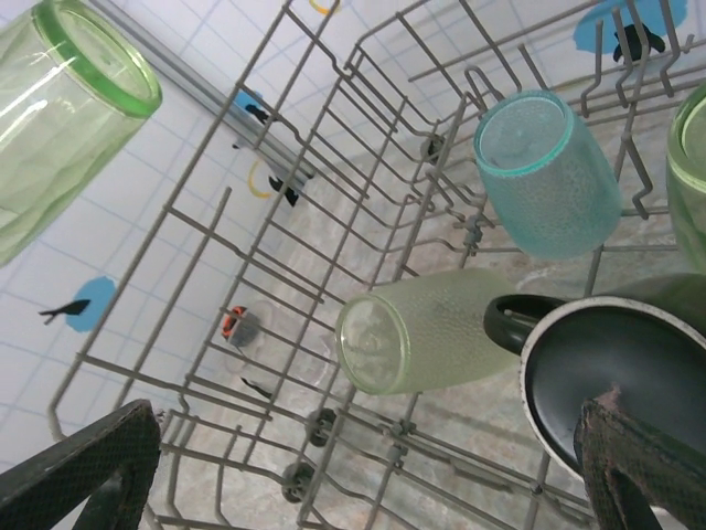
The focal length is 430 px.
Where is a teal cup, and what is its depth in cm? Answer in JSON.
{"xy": [548, 170], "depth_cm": 22.4}
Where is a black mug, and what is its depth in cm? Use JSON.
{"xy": [629, 381], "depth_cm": 15.7}
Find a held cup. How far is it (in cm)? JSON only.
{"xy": [55, 110], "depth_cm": 18.9}
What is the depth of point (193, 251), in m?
0.715
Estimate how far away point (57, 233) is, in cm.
59.5
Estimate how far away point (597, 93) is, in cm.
39.6
